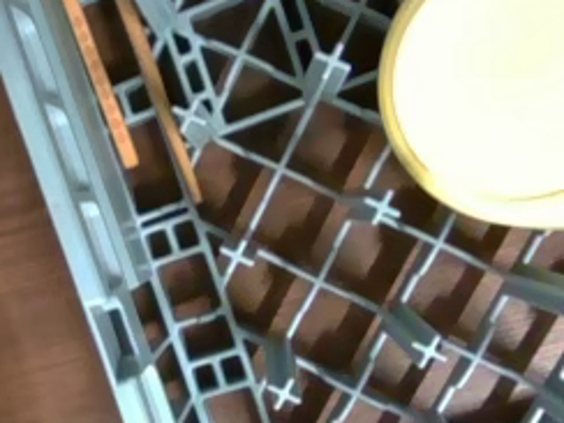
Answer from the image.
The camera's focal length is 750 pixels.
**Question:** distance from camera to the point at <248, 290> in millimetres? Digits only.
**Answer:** 366

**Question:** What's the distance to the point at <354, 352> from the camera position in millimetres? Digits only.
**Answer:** 369

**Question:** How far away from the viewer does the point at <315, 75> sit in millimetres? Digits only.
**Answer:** 329

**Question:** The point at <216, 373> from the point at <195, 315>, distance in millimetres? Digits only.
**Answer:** 29

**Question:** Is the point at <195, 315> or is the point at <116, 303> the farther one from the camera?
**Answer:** point at <195, 315>

